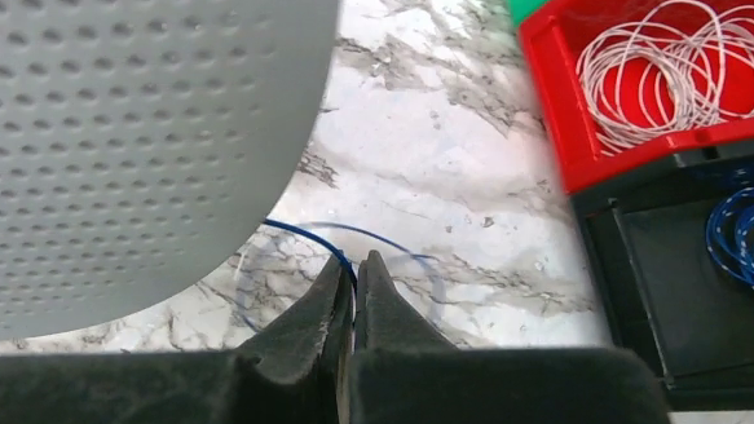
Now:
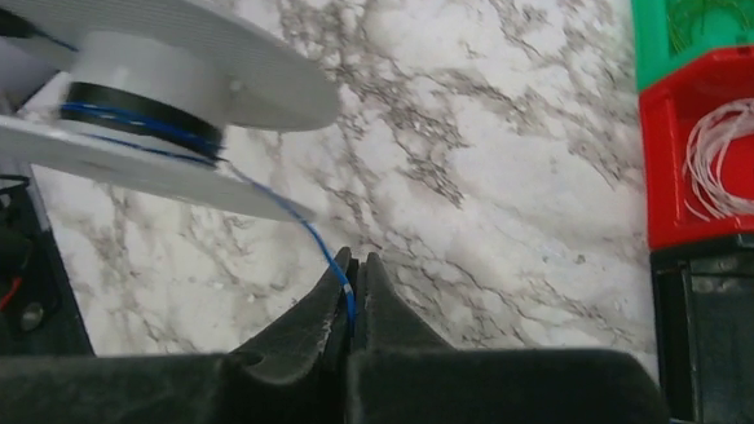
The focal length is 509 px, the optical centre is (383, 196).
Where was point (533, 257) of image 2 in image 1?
[435, 230]
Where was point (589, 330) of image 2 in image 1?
[514, 301]
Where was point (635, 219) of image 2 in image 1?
[535, 166]
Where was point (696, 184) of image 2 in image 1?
[594, 117]
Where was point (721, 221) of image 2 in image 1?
[647, 145]
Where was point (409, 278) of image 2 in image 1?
[284, 286]
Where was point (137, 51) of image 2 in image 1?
out of view
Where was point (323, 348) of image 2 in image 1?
on the gripper
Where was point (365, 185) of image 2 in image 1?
hidden
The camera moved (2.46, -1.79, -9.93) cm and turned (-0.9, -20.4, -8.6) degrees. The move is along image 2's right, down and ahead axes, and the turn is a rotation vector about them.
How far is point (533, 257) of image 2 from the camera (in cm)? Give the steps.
In image 1: (435, 230)
Lens distortion: small
Without the rotation = (435, 230) rotated by (0.9, 20.4, 8.6) degrees = (627, 248)
Parallax in x = 627 - 533 = 94 px
Pixels from centre = 627 - 383 = 244 px
Depth = (focal length · move right - pixels from centre · move ahead) / parallax = (509 · 2.46 - 244 · (-9.93)) / 94 = (1252.14 - (-2422.92)) / 94 = 3675.06 / 94 = 39.1 cm
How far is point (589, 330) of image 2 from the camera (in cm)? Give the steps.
In image 1: (514, 301)
Lens distortion: small
Without the rotation = (514, 301) rotated by (0.9, 20.4, 8.6) degrees = (714, 347)
Parallax in x = 714 - 589 = 125 px
Pixels from centre = 714 - 383 = 331 px
Depth = (focal length · move right - pixels from centre · move ahead) / parallax = (509 · 2.46 - 331 · (-9.93)) / 125 = (1252.14 - (-3286.83)) / 125 = 4538.97 / 125 = 36.3 cm
